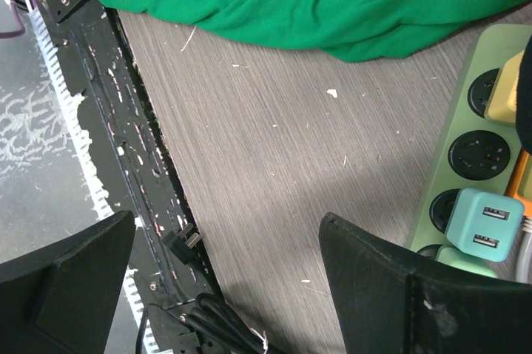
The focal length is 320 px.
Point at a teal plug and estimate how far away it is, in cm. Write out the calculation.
Location: (486, 217)
Edges: (473, 255), (494, 195)
Size in the image = √((494 - 473)² + (255 - 195)²) = 64 px
Real size ≈ 3.9 cm
Depth = focal length · real size / size in the image = 320 · 3.9 / 64 = 19.5 cm
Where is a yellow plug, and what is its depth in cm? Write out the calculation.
Location: (501, 104)
Edges: (499, 121), (507, 61)
Size in the image = √((507 - 499)² + (121 - 61)²) = 61 px
Real size ≈ 4.0 cm
Depth = focal length · real size / size in the image = 320 · 4.0 / 61 = 21.0 cm
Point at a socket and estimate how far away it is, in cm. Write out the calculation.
Location: (479, 152)
Edges: (479, 130), (479, 179)
Size in the image = 179 - 130 = 49 px
Real size ≈ 3.6 cm
Depth = focal length · real size / size in the image = 320 · 3.6 / 49 = 23.5 cm
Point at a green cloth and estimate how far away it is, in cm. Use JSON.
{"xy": [362, 29], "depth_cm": 26.0}
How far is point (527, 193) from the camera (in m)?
0.207
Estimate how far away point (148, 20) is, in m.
0.384
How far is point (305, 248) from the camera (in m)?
0.316
